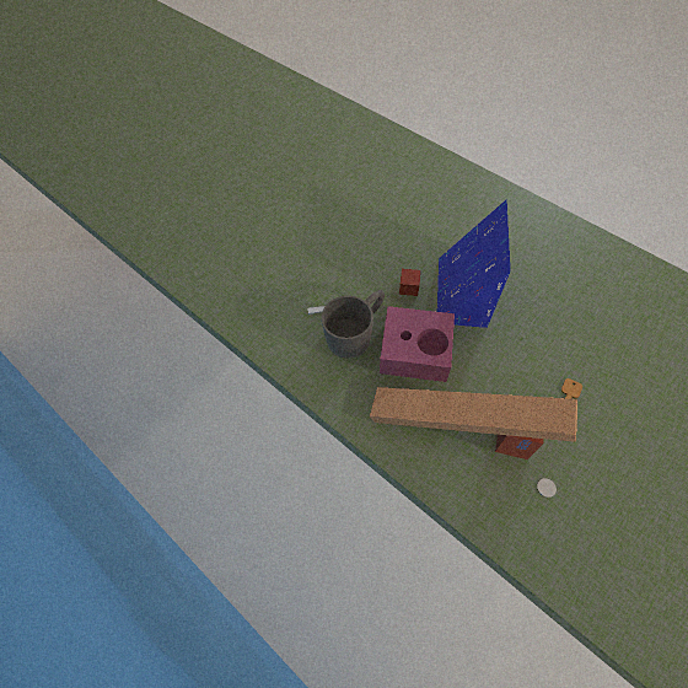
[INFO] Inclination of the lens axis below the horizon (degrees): 60
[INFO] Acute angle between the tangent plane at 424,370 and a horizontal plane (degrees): 89
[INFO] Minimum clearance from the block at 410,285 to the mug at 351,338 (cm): 3
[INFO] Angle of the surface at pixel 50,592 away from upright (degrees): 0
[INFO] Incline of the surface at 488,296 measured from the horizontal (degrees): 90
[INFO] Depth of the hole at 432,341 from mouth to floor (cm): 3
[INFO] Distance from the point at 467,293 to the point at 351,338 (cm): 18
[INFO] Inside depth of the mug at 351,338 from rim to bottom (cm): 5
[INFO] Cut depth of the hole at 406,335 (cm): 2
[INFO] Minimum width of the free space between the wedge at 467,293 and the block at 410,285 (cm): 3
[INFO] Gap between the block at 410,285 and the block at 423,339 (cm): 5
